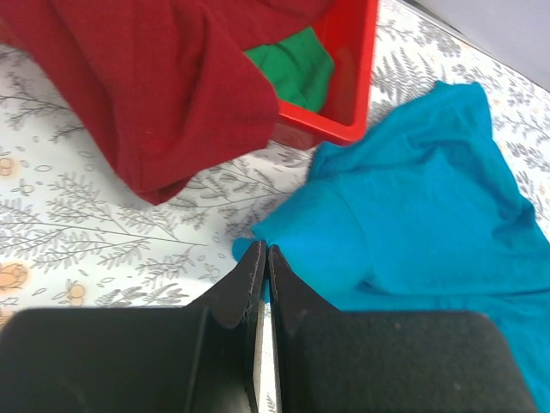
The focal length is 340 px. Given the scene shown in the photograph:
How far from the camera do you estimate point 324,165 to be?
35.5cm

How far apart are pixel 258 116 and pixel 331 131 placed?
0.204 ft

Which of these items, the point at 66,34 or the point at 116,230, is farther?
the point at 116,230

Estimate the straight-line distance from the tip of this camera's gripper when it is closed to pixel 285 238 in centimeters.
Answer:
10.3

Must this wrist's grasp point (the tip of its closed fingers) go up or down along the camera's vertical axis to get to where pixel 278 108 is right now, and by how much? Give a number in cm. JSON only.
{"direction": "up", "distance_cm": 9.3}

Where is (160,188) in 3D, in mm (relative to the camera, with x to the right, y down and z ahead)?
(-75, -15, 235)

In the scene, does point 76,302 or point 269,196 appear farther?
point 269,196

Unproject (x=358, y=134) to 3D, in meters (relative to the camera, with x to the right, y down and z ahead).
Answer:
(0.075, -0.062, 0.280)

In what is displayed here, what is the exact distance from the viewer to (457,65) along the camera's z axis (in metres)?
0.476

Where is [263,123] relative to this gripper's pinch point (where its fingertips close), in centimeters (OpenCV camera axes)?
(-0.2, -8.2, 10.3)

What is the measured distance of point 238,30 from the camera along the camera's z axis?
0.975 feet

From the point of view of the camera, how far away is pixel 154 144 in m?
0.222

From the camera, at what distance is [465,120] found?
17.33 inches

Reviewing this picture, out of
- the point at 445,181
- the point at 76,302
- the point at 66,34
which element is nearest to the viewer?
the point at 66,34

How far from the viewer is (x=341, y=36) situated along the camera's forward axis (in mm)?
347

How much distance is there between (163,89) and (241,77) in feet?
0.172

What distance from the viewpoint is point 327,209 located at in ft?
0.981

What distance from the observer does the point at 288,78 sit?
33.4cm

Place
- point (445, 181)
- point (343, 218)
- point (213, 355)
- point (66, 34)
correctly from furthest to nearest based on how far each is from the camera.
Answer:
point (445, 181) → point (343, 218) → point (66, 34) → point (213, 355)

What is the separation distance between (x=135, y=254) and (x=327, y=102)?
8.91 inches

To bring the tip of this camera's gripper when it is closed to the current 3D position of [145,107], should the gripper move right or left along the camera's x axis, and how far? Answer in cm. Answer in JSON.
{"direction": "left", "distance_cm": 7.6}

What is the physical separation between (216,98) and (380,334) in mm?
211

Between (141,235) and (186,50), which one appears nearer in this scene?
(186,50)

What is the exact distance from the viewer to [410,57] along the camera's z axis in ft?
1.447

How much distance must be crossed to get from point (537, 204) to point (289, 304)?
56.2cm

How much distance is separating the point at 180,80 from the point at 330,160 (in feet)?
0.630

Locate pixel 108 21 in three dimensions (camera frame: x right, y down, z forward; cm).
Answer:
(-9.0, -10.6, 18.8)
